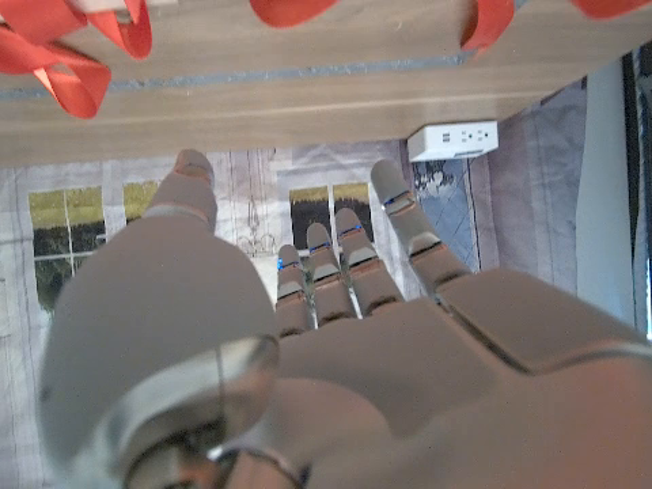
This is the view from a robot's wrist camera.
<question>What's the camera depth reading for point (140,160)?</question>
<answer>Close to 0.564 m.</answer>
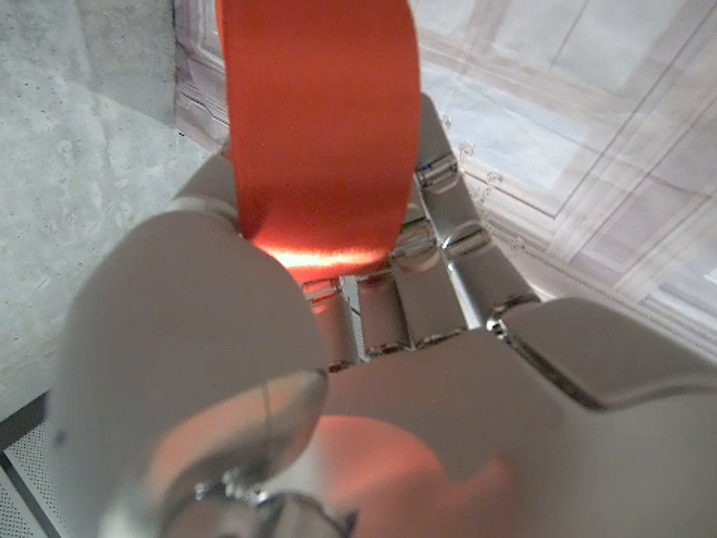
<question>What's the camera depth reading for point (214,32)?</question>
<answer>Close to 0.685 m.</answer>
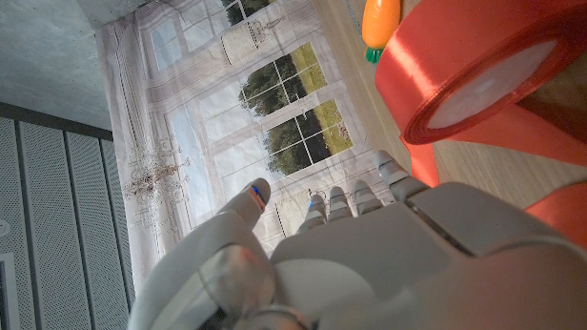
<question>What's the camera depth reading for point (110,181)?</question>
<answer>Close to 1.387 m.</answer>
